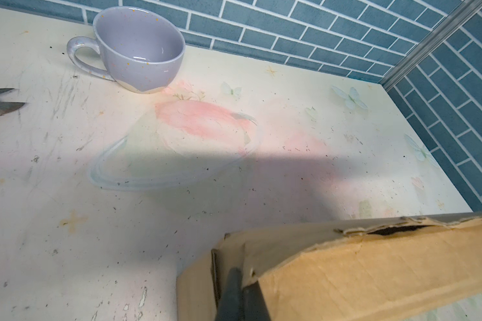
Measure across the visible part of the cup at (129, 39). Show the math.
Real size ~ 11.9 cm
Edges: (112, 80), (143, 9)
Apparent size = sqrt((143 - 112)**2 + (80 - 9)**2) = 77 px
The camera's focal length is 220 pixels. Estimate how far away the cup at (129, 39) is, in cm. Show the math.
Depth = focal length * real size / apparent size = 220 * 11.9 / 77 = 34.0 cm
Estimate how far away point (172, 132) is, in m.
0.338
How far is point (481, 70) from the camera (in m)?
0.580
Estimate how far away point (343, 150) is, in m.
0.476
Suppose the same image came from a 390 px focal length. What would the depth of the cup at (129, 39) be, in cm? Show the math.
Depth = focal length * real size / apparent size = 390 * 11.9 / 77 = 60.3 cm
